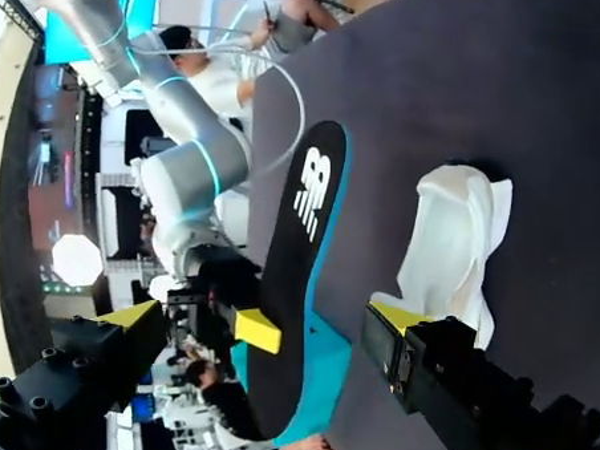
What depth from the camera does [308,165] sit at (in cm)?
18.6

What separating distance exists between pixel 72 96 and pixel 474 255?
6.868 metres

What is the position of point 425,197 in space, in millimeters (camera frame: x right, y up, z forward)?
(130, 26, 268)

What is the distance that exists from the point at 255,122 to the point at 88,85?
6241 millimetres

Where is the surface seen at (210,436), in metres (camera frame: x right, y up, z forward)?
(-1.489, -4.020, 3.971)

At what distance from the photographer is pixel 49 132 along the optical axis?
391.0 cm

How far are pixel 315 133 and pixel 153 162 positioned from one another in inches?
11.49

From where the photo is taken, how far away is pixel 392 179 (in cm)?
42.9

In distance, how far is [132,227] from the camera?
18.215 feet

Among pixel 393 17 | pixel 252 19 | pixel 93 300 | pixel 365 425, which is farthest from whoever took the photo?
pixel 93 300

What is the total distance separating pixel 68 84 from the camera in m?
3.902

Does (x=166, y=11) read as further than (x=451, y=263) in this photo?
Yes

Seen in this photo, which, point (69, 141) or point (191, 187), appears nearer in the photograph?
point (191, 187)

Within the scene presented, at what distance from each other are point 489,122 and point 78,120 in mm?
6653

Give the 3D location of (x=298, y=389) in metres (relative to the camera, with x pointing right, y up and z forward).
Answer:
(0.002, -0.114, 0.171)

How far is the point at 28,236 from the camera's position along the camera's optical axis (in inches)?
151.92

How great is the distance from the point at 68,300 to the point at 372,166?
7117 millimetres

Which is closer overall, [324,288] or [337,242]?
[337,242]

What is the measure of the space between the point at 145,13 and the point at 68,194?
18.112ft

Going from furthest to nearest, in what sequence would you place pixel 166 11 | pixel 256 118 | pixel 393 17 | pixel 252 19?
pixel 166 11, pixel 252 19, pixel 256 118, pixel 393 17

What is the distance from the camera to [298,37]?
114.3 centimetres

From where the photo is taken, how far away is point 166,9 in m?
2.679

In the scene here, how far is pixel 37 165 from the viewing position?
3.868 m
